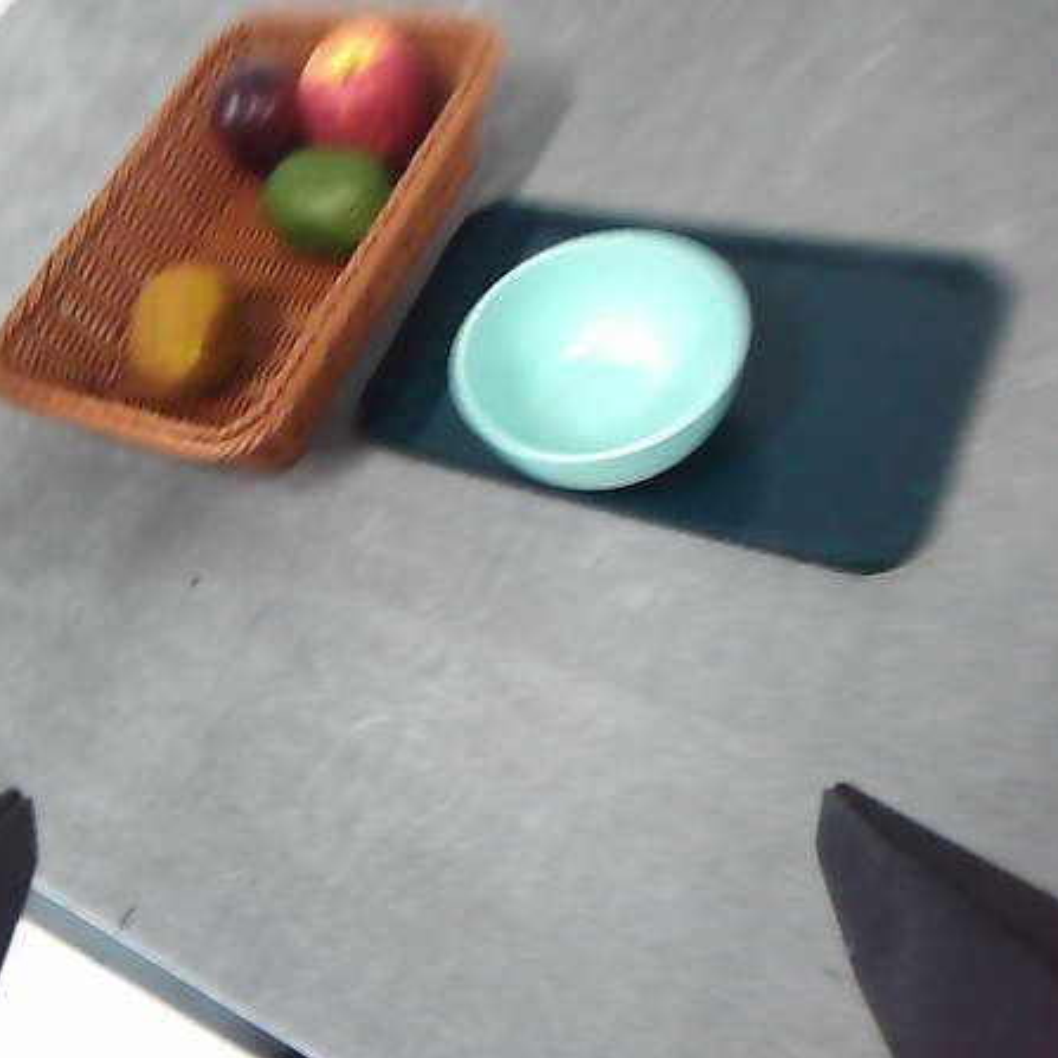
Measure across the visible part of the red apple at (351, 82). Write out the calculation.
Actual size ≈ 6.7 cm
Edges: (304, 71), (428, 102)
Size in pixels = √((428 - 304)² + (102 - 71)²) = 128 px
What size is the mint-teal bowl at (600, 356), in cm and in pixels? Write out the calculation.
Actual size ≈ 12.2 cm
Edges: (504, 458), (709, 252)
Size in pixels = √((709 - 504)² + (458 - 252)²) = 291 px
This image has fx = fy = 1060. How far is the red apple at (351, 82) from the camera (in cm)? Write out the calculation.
Distance = focal length · actual size / size in pixels = 1060 · 6.7 / 128 = 55.5 cm
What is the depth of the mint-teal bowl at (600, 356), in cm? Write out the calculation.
Distance = focal length · actual size / size in pixels = 1060 · 12.2 / 291 = 44.4 cm
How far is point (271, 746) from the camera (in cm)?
46.2
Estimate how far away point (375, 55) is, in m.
0.55
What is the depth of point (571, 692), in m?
0.43
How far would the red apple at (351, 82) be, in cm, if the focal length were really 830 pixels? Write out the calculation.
Distance = focal length · actual size / size in pixels = 830 · 6.7 / 128 = 43.4 cm
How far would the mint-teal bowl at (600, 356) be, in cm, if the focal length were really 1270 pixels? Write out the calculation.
Distance = focal length · actual size / size in pixels = 1270 · 12.2 / 291 = 53.2 cm
